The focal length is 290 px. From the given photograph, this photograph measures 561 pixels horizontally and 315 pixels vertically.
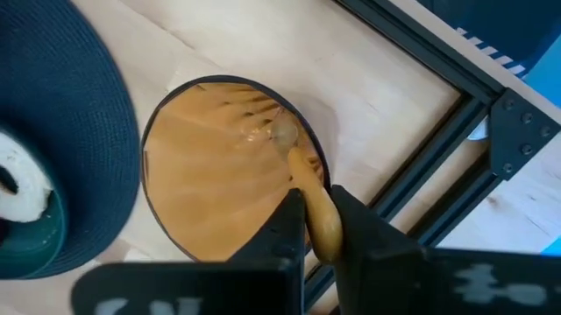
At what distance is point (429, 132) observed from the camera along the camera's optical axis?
10.77 inches

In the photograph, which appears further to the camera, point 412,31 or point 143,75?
point 143,75

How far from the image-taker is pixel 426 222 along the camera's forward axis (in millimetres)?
288

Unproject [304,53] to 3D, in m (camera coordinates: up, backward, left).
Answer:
(0.095, -0.260, -0.023)

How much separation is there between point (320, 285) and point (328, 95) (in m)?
0.21

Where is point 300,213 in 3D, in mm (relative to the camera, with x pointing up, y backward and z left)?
(-16, -82, -6)

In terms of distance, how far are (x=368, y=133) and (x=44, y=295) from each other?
45.8cm

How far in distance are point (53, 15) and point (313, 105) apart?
256 mm

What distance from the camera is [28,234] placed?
333 millimetres

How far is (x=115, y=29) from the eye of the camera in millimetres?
266

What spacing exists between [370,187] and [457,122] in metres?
0.10

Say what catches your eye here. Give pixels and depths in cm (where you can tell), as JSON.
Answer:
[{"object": "black frame rail", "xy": [421, 175], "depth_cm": 27.1}, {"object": "golden-looking spoon handle", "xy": [301, 171]}, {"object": "tumbler", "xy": [219, 183]}]

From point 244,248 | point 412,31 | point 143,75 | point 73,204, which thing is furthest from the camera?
point 73,204

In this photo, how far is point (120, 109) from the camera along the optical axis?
0.28 m

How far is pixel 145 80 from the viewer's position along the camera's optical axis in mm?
278

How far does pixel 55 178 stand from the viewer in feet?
0.95

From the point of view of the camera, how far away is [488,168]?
26.0 centimetres

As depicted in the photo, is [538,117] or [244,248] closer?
[244,248]
